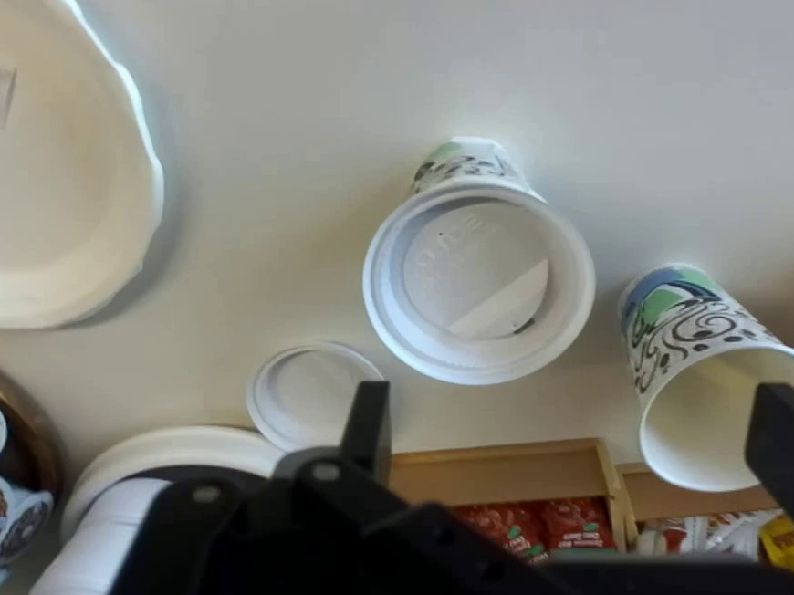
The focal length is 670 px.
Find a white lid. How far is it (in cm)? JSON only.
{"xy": [301, 391], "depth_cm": 44.1}
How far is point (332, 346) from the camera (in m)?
0.420
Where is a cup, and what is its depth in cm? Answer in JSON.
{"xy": [703, 349], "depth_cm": 30.3}
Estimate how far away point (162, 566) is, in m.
0.092
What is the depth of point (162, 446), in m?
0.449
